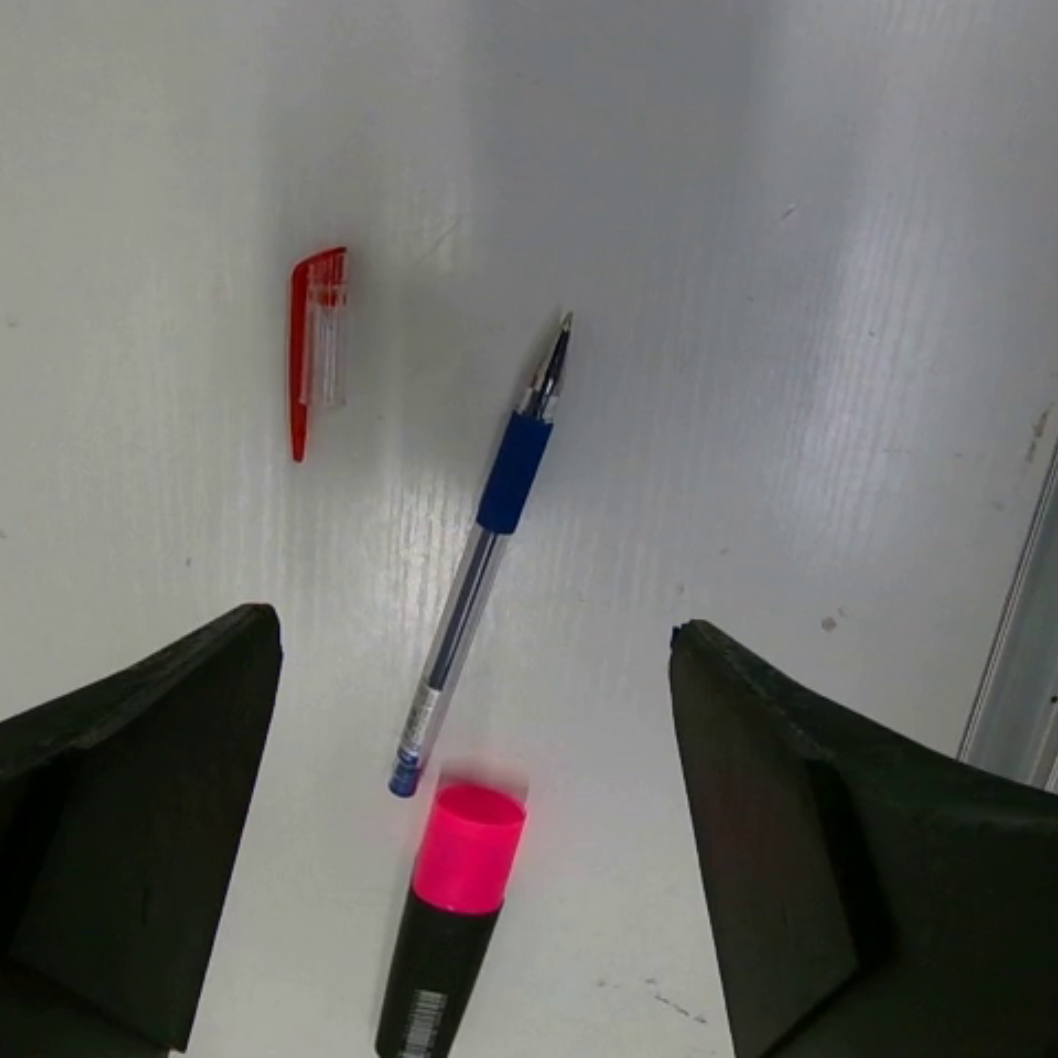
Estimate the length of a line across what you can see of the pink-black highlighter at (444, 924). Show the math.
Actual span ≈ 2.6 cm
Edge pixels: (404, 913), (491, 937)
Apparent span = √((491 − 404)² + (937 − 913)²) = 90 px
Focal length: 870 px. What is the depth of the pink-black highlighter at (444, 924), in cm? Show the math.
Depth = focal length × actual span ÷ apparent span = 870 × 2.6 ÷ 90 = 25.1 cm
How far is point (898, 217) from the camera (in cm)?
19.3
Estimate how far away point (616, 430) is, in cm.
21.1
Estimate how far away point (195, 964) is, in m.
0.115
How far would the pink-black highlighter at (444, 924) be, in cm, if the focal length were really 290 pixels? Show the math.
Depth = focal length × actual span ÷ apparent span = 290 × 2.6 ÷ 90 = 8.4 cm
